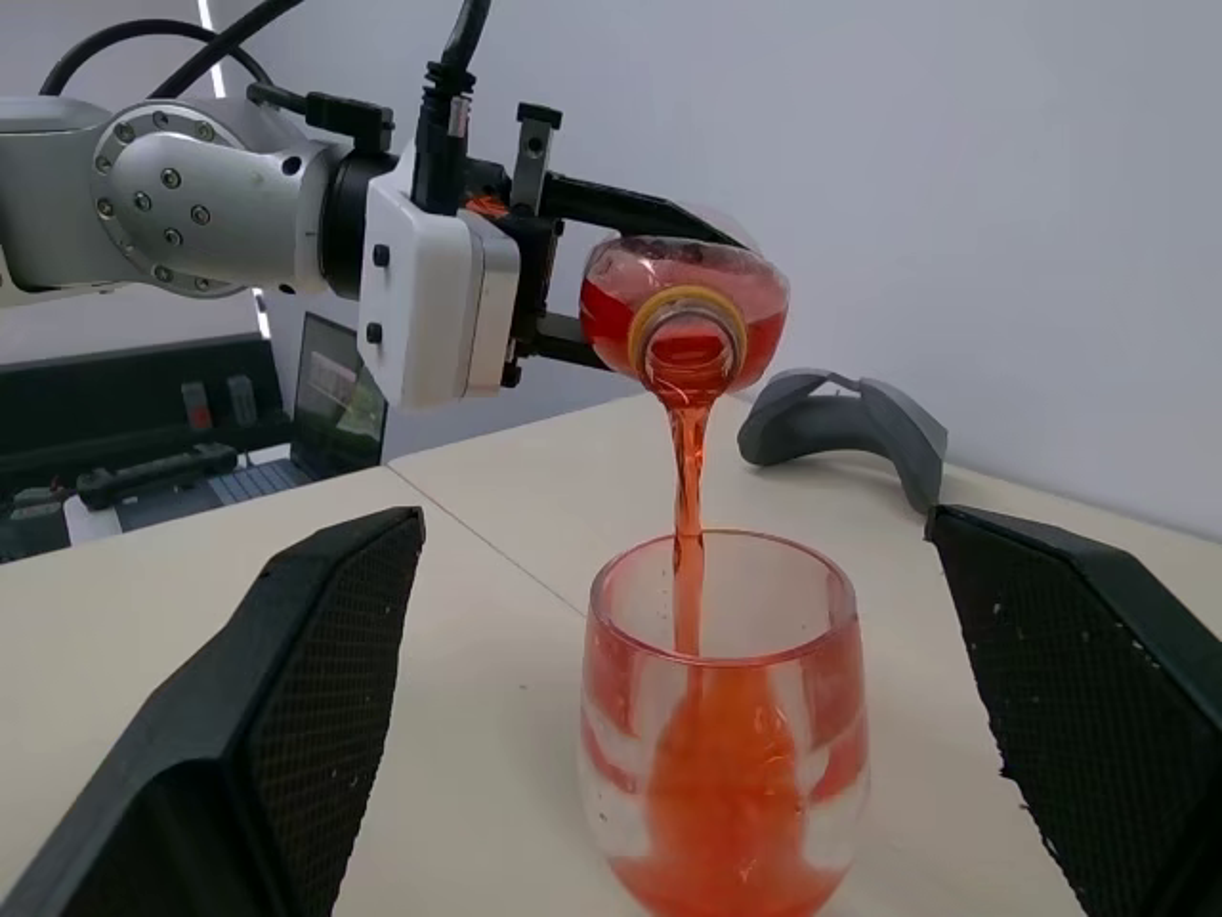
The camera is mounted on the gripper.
The bottle @ (680,314) is approximately 2 inches in width.
